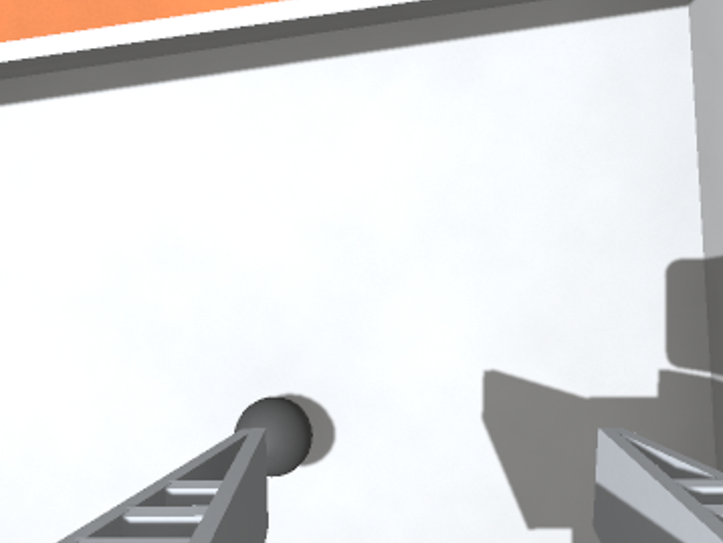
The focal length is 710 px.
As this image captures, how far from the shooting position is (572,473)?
0.246 m

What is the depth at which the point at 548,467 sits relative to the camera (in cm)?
24.6

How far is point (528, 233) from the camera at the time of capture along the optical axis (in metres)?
0.231

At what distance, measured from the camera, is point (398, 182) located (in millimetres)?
229

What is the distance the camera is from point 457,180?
229mm

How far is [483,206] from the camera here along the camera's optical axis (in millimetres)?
230

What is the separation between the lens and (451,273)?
0.769 ft

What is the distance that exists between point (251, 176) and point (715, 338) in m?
0.161

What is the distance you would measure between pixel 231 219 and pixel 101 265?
0.152 feet

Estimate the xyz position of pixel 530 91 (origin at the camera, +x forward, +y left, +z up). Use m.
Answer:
(0.223, -0.054, 0.057)

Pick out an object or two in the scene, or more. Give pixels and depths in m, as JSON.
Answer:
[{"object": "ball", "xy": [281, 432], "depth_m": 0.221}, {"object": "tray", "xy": [322, 261], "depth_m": 0.235}]

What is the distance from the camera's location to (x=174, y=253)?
0.235 meters

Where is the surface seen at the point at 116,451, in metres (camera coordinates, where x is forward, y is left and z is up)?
(0.248, 0.086, -0.063)
